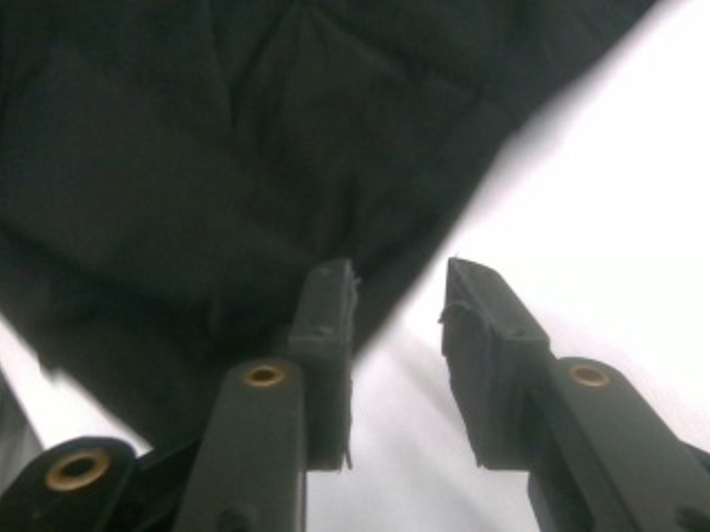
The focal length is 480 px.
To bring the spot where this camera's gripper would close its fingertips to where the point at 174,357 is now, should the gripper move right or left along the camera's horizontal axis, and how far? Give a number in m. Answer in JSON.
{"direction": "left", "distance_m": 0.069}

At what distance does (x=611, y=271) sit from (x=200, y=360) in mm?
130

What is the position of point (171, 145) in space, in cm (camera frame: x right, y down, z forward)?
(-7.0, -4.6, 18.5)

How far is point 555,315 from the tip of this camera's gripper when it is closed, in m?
0.054

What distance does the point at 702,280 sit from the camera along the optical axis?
134mm

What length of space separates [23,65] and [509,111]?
0.205 metres

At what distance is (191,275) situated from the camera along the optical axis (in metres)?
0.167

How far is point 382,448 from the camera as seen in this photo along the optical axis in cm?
12.7

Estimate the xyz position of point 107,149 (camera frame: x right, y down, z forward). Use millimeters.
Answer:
(-96, -45, 186)

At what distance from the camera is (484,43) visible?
0.583ft

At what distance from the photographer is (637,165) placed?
0.152 meters

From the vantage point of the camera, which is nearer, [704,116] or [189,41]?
[704,116]

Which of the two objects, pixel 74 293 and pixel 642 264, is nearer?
pixel 642 264

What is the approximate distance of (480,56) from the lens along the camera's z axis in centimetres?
17.6

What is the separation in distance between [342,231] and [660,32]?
0.436 feet

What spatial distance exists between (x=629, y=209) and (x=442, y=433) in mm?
88

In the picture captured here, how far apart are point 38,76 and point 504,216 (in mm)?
201

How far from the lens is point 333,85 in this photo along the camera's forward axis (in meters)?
0.182

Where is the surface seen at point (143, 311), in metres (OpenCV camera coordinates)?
(-0.074, 0.016, 0.167)

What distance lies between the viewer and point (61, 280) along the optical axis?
17.3cm

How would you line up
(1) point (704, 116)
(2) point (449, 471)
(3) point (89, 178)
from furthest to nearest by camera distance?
(3) point (89, 178)
(1) point (704, 116)
(2) point (449, 471)

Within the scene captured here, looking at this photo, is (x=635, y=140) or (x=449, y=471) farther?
(x=635, y=140)

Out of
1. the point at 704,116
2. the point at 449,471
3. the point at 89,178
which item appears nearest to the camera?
the point at 449,471

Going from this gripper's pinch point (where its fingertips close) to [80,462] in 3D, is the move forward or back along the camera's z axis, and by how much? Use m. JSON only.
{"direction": "back", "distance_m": 0.055}

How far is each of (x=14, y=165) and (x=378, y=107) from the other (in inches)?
5.71

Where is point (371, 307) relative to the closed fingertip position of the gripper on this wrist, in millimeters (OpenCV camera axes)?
(-4, 6, 30)

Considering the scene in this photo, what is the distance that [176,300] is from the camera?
0.542ft
